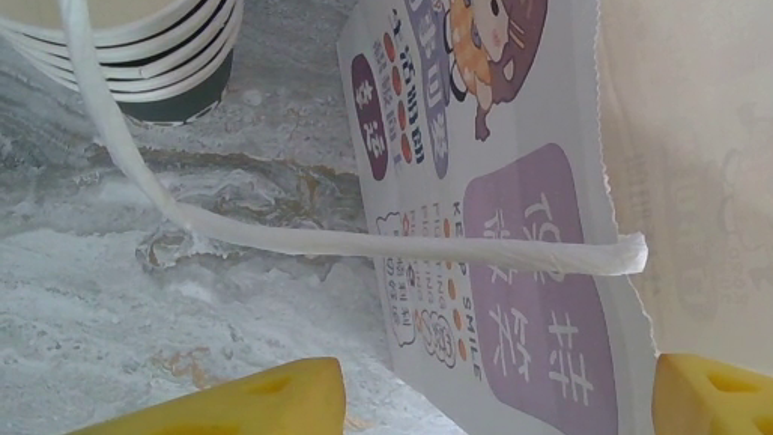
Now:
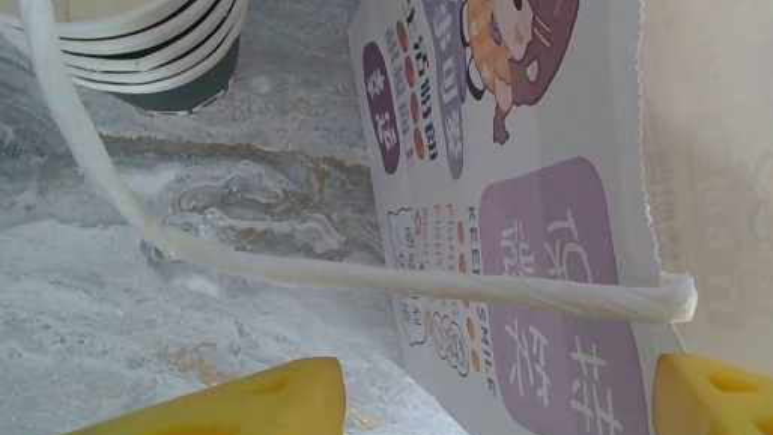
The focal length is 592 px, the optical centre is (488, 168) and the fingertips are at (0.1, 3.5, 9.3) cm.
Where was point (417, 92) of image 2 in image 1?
[404, 100]
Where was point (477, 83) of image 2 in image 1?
[460, 86]
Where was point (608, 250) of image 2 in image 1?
[576, 224]
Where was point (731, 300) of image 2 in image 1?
[704, 290]
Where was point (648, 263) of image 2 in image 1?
[607, 227]
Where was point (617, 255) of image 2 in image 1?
[583, 227]
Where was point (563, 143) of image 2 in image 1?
[537, 133]
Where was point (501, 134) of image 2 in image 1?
[482, 131]
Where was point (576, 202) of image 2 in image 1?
[549, 185]
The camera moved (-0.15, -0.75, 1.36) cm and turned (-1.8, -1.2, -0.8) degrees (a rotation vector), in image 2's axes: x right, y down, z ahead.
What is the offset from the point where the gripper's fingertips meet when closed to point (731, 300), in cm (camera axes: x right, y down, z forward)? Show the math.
Match in image 1: (704, 290)
Lens distortion: small
With the camera's turn undone = (704, 290) rotated by (1.8, 1.2, 0.8) degrees = (715, 275)
Parallax in y = 275 - 300 = -25 px
Pixels from centre = 275 - 168 = 107 px
Depth = (focal length * move down - pixels from centre * move ahead) / parallax = (592 * (-0.75) - 107 * 1.36) / (-25) = (-444 - 145.52) / (-25) = -589.52 / (-25) = 23.6 cm
Right of the camera = (x - centre x) * depth / focal length = (731 - 488) * 23.6 / 592 = 9.7 cm
Down from the camera = (y - centre y) * depth / focal length = (300 - 168) * 23.6 / 592 = 5.3 cm
Offset = (right, down, depth) - fingertips = (9.7, 5.3, 23.6) - (0.1, 3.5, 9.3) = (9.6, 1.8, 14.3) cm
Is that point where the fingertips would close? no
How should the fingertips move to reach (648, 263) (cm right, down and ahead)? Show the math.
Match in image 1: (607, 227)
Lens distortion: small
With the camera's turn undone = (607, 227) rotated by (1.8, 1.2, 0.8) degrees = (619, 210)
Parallax in y = 210 - 263 = -53 px
Pixels from centre = 210 - 168 = 42 px
Depth = (focal length * move down - pixels from centre * move ahead) / parallax = (592 * (-0.75) - 42 * 1.36) / (-53) = (-444 - 57.12) / (-53) = -501.12 / (-53) = 9.5 cm
Right of the camera = (x - centre x) * depth / focal length = (648 - 488) * 9.5 / 592 = 2.6 cm
Down from the camera = (y - centre y) * depth / focal length = (263 - 168) * 9.5 / 592 = 1.5 cm
Offset = (right, down, depth) - fingertips = (2.6, 1.5, 9.5) - (0.1, 3.5, 9.3) = (2.5, -2.0, 0.2) cm
Is that point where the fingertips would close? maybe
